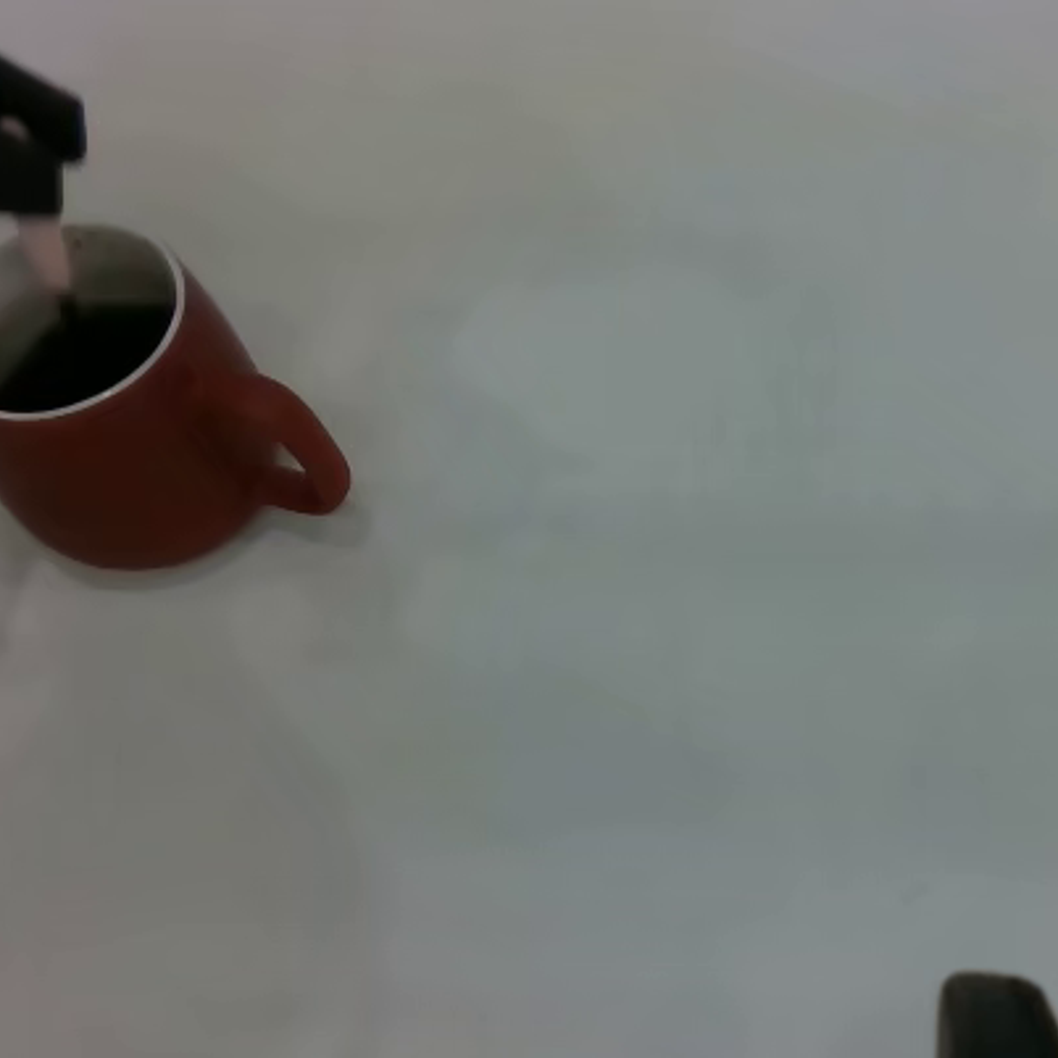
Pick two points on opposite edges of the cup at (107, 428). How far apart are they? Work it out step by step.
Actual size ≈ 9.7 cm
Edge pixels: (11, 513), (225, 324)
Apparent size = √((225 - 11)² + (513 - 324)²) = 286 px
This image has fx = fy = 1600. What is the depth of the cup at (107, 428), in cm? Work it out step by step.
Distance from the camera = focal length × actual size / apparent size = 1600 × 9.7 / 286 = 54.3 cm
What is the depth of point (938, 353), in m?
0.61
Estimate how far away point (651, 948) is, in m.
0.50
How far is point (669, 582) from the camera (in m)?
0.56
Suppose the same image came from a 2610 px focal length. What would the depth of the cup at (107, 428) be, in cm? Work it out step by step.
Distance from the camera = focal length × actual size / apparent size = 2610 × 9.7 / 286 = 88.5 cm
